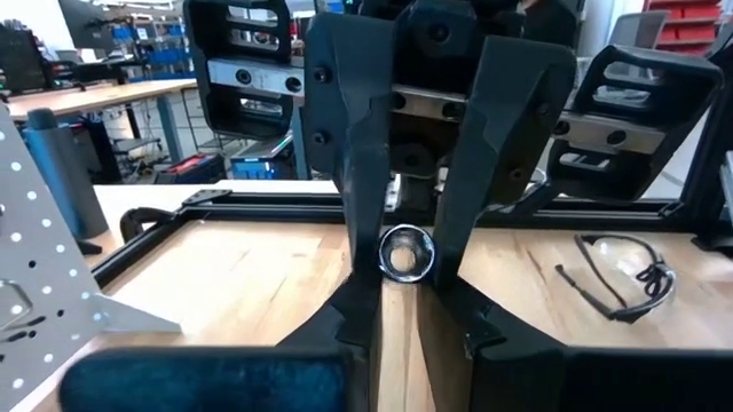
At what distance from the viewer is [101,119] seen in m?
3.332

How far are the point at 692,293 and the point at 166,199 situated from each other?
94.5 cm

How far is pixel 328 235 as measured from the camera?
528 mm

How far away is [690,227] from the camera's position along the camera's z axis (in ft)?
1.570

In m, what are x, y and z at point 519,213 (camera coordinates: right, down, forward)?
(0.207, 0.006, 0.510)

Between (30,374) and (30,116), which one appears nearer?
(30,374)

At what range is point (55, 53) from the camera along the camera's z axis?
3560mm

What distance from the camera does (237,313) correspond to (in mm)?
381

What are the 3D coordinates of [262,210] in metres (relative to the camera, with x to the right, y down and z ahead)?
(-0.166, 0.001, 0.578)

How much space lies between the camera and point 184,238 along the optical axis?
1.765 feet

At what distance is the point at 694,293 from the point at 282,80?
1.493 ft

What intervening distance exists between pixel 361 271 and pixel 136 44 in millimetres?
4992

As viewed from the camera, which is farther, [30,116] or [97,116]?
[97,116]

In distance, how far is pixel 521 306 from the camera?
14.60 inches

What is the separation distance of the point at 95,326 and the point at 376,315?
0.390m

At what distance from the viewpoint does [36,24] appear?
11.351 feet

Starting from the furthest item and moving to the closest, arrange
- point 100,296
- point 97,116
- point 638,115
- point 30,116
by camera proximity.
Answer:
point 97,116
point 30,116
point 100,296
point 638,115
